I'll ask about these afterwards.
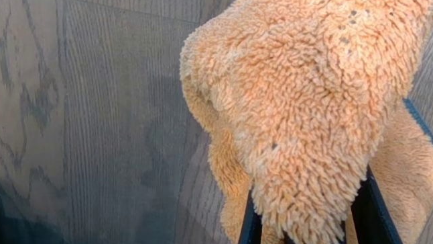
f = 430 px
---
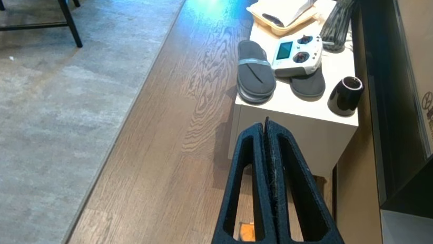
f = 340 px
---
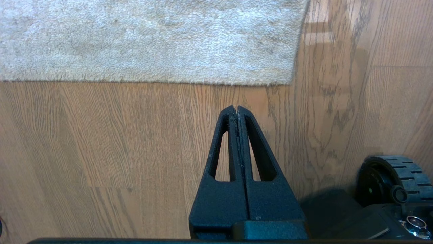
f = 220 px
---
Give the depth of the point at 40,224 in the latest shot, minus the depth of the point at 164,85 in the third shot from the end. 19.4 cm
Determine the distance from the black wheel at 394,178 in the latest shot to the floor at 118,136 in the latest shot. 59.0 cm
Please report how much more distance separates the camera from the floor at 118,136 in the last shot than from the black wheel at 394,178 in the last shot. 9.7 cm
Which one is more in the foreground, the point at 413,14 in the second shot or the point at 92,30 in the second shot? the point at 413,14 in the second shot
